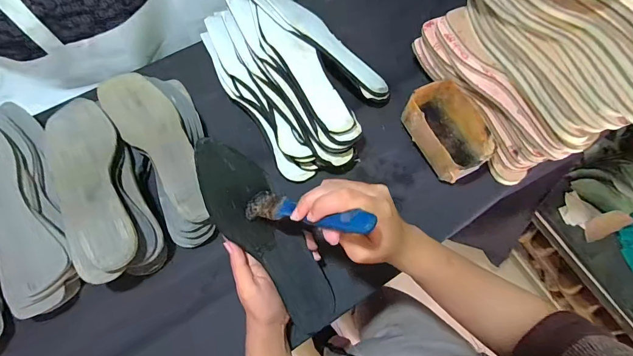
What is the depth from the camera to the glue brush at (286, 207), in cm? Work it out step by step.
Edges: (247, 203), (377, 221)
Actual span across the view ≈ 11.7 cm
Span in pixels = √((377 - 247)² + (221 - 203)²) = 131 px
Focal length ≈ 350 px
Distance from the camera = focal length × actual span / span in pixels = 350 × 11.7 / 131 = 31.3 cm
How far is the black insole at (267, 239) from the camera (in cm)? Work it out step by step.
Edges: (198, 141), (317, 317)
Actual span across the view ≈ 23.4 cm
Span in pixels = √((317 - 198)² + (317 - 141)²) = 212 px
Distance from the camera = focal length × actual span / span in pixels = 350 × 23.4 / 212 = 38.6 cm
